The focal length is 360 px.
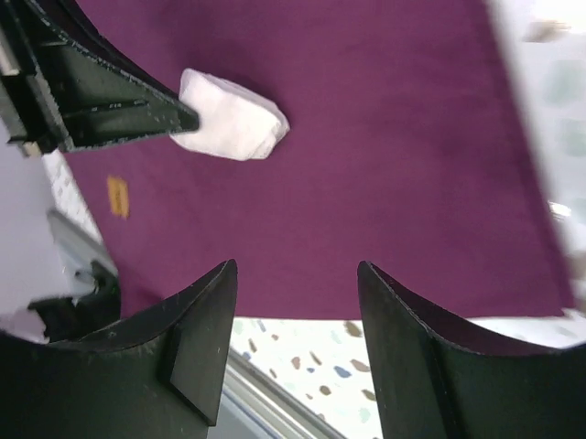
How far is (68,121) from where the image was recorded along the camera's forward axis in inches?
8.63

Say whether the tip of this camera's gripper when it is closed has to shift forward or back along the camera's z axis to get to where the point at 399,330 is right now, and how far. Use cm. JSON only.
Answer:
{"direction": "back", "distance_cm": 5.9}

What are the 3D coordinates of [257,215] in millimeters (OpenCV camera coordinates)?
(-38, -9, 325)

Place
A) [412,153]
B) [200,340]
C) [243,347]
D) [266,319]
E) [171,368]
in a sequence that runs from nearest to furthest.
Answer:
[171,368], [200,340], [412,153], [266,319], [243,347]

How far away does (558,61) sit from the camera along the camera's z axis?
16.1 cm

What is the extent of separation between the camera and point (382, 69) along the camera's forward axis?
20.8cm

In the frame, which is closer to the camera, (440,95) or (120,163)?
(440,95)

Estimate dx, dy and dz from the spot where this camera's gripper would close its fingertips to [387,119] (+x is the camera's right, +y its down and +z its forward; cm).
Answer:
(5.4, -8.2, 6.8)

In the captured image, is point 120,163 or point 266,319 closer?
point 266,319

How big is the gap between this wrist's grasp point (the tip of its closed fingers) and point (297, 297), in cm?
18.9

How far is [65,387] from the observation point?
0.150 ft

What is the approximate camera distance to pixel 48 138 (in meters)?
0.215

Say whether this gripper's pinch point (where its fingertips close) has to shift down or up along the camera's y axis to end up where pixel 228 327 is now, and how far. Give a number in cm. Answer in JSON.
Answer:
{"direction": "down", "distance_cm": 1.8}

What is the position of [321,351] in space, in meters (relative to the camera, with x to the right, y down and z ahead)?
(0.020, 0.120, 0.342)

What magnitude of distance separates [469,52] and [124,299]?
23.67 inches

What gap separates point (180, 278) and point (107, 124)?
0.271 m

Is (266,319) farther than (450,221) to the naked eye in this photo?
Yes

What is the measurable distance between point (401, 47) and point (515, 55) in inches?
2.23

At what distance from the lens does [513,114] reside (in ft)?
0.573

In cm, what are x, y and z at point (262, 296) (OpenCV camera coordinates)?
(-3.9, 7.3, 36.6)

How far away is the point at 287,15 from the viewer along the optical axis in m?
0.235

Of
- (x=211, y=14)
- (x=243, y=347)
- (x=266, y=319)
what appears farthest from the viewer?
(x=243, y=347)

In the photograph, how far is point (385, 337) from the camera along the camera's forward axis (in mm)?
104

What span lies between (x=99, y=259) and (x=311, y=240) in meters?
0.513

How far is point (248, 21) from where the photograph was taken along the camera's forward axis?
25.6 centimetres

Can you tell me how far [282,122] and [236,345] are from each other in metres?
0.295

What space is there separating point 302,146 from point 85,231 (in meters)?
0.558
